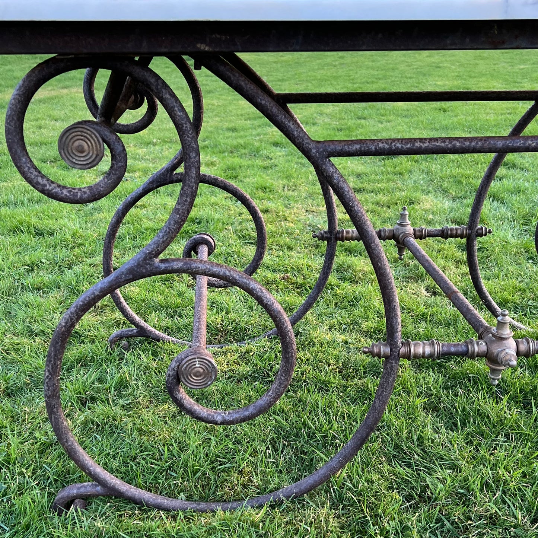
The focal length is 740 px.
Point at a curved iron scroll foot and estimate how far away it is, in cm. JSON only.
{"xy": [78, 496], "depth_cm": 121.1}
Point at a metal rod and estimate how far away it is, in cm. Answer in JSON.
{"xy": [200, 303], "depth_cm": 136.8}
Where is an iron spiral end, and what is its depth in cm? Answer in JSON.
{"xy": [80, 146], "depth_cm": 105.1}
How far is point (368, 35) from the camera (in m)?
0.959
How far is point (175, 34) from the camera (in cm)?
96.1
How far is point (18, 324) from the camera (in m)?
1.680
